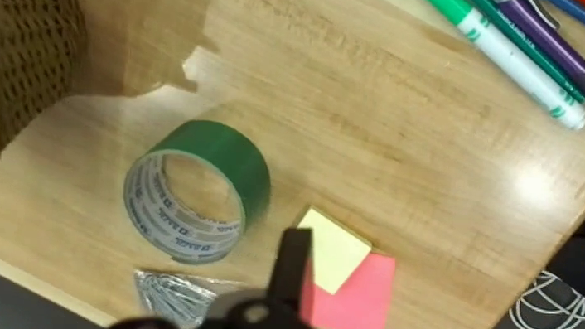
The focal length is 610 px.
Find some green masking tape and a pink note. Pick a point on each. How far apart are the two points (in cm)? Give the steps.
Green masking tape: pixel (197, 239), depth ≈ 42.1 cm
Pink note: pixel (348, 312), depth ≈ 45.5 cm
Offset in the image plane ≈ 11.8 cm
Depth offset = 45.5 - 42.1 = 3.4 cm
Straight-line distance = √(offset in the image plane² + depth offset²) = √(11.8² + 3.4²) = 12.3 cm
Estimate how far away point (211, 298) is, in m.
0.473
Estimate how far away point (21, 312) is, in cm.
201.8
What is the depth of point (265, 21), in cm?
36.8
